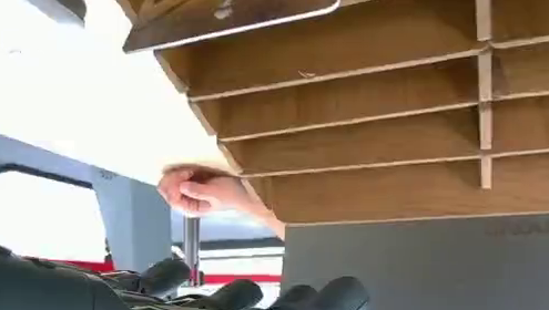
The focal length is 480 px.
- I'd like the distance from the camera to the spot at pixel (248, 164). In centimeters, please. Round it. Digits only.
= 21
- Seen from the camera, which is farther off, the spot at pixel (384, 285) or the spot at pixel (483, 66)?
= spot at pixel (384, 285)
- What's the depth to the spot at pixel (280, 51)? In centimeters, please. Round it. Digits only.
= 17
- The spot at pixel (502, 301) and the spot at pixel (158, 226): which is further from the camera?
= spot at pixel (158, 226)
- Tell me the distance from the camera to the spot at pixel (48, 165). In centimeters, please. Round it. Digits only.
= 298
